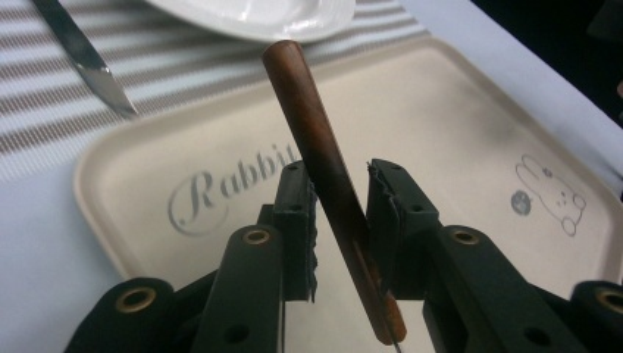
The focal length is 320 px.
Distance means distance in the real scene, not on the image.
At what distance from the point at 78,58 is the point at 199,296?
188 millimetres

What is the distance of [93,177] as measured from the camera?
0.482ft

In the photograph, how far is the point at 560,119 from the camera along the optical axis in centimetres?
39.9

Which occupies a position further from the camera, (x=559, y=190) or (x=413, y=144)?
(x=559, y=190)

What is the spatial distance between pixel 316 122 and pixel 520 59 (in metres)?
0.51

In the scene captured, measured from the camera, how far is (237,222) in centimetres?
16.6

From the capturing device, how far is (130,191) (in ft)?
0.51

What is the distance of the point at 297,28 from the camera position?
24.4 centimetres

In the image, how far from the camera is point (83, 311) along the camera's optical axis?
4.98 inches

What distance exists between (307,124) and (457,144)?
0.23 metres

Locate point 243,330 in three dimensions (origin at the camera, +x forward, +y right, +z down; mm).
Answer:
(50, -11, 24)

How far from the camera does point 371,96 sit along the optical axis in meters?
0.27

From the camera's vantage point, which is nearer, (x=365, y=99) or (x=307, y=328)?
(x=307, y=328)

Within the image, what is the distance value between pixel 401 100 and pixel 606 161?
29.6 centimetres

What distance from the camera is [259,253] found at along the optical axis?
0.07m

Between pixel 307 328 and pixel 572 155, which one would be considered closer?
pixel 307 328

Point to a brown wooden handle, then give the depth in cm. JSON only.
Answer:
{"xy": [316, 124], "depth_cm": 8.8}

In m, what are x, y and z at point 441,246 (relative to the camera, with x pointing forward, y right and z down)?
(0.069, 0.028, 0.015)
